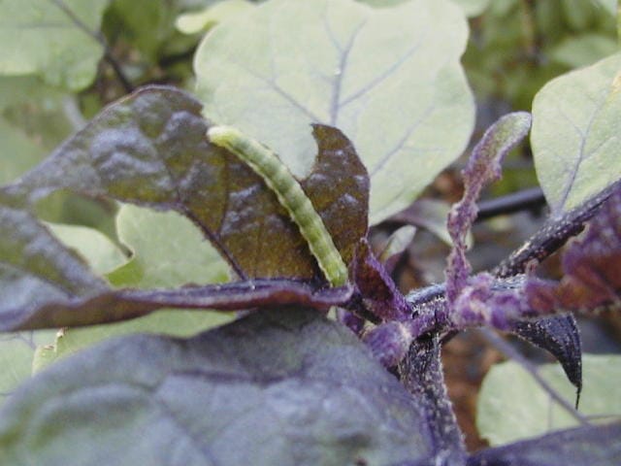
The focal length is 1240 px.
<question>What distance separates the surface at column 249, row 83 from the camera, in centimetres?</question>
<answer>24.1</answer>
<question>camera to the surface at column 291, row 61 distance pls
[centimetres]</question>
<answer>24.6</answer>
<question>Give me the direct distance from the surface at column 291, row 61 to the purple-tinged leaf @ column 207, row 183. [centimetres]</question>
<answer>6.8</answer>
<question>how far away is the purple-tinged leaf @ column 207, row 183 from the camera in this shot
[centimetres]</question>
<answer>18.5</answer>
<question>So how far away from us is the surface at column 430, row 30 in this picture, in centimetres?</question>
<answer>25.5</answer>
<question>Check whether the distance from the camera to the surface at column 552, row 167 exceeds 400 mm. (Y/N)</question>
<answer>N</answer>
